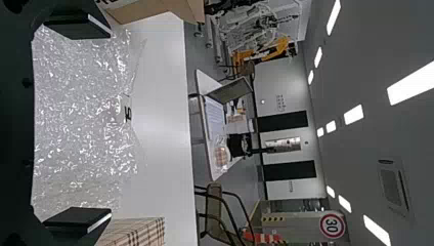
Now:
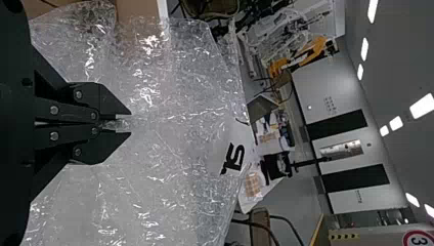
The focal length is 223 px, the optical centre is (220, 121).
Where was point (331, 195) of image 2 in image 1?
[268, 183]
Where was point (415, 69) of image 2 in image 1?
[353, 82]
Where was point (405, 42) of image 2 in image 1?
[351, 58]
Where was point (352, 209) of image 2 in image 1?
[283, 197]
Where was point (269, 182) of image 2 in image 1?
[232, 159]
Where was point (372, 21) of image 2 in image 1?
[329, 33]
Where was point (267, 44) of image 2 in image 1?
[237, 33]
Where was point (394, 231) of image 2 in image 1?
[313, 216]
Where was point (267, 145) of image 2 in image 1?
[235, 125]
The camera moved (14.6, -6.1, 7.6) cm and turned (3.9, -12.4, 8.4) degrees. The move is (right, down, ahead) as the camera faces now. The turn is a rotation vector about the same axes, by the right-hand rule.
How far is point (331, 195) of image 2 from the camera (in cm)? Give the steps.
Match in image 1: (268, 183)
Lens distortion: small
Corrected for the turn = (268, 183) rotated by (-3.9, 12.4, -8.4) degrees = (334, 193)
Disparity in x = 334 - 331 = 3 px, too small to triangulate
Depth ≈ 926.7 cm
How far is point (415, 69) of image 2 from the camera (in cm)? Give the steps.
Match in image 1: (353, 82)
Lens distortion: small
Corrected for the turn = (353, 82) rotated by (-3.9, 12.4, -8.4) degrees = (419, 66)
Disparity in x = 419 - 415 = 4 px, too small to triangulate
Depth ≈ 399.3 cm
